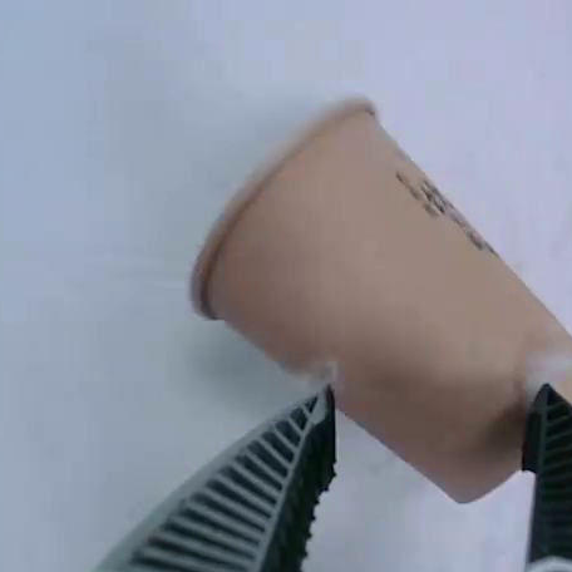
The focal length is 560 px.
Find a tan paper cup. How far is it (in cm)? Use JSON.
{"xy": [341, 262], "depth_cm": 12.7}
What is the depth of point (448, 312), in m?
0.129
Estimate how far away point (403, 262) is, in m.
0.130
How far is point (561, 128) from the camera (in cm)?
17.2
